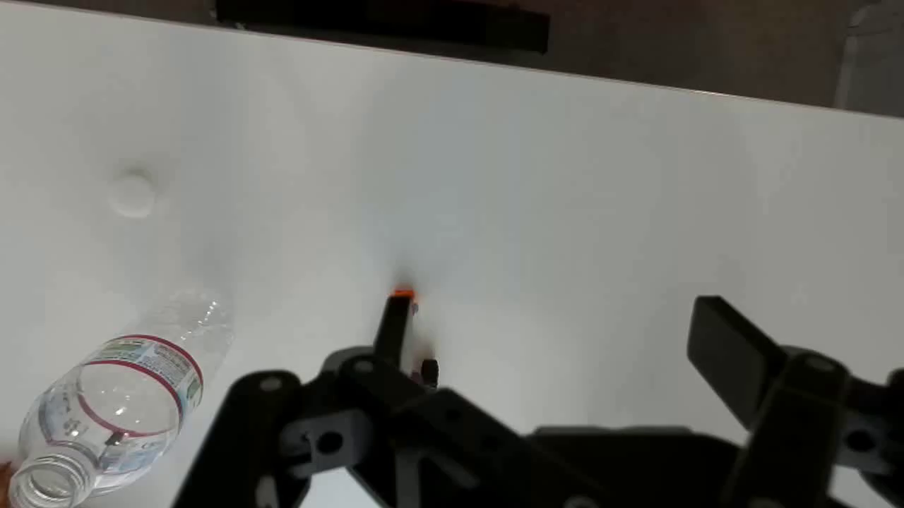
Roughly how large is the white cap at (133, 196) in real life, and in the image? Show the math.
Physical size ≈ 3.5 cm
Edge pixels: (129, 217), (138, 170)
Apparent size = √((138 - 129)² + (217 - 170)²) = 48 px
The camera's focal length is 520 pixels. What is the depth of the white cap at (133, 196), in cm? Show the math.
Distance = focal length · physical size / apparent size = 520 · 3.5 / 48 = 37.9 cm
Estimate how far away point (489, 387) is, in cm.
44.7
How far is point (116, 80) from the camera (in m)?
0.35
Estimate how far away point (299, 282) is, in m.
0.40
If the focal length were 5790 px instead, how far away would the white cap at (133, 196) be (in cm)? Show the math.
Distance = focal length · physical size / apparent size = 5790 · 3.5 / 48 = 422.2 cm
